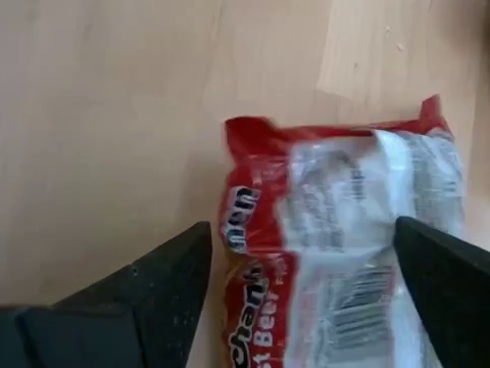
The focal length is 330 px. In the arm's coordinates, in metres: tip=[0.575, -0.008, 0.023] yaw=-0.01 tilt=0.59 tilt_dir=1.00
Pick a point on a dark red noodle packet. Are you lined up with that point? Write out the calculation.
Dark red noodle packet: at (339, 225)
Where the gripper would land: (298, 241)
Gap right in the picture ≈ 0.008 m
Gap up in the picture ≈ 0.005 m
Picture right, in the arm's axes = (cos(yaw), sin(yaw)) = (cos(-0.01), sin(-0.01)) = (1.000, -0.010)
Picture up, in the arm's axes = (-sin(yaw), cos(yaw)) = (0.010, 1.000)
Move = gap right × picture right + gap up × picture up = 0.008 × (1.000, -0.010) + 0.005 × (0.010, 1.000) = (0.008, 0.005) m
Target = tip + move = (0.575, -0.008) + (0.008, 0.005) = (0.583, -0.003) m
Length of the move = √(0.008² + 0.005²) = 0.009 m
Lined up (within 0.02 m)? 0.009 < 0.02, so yes
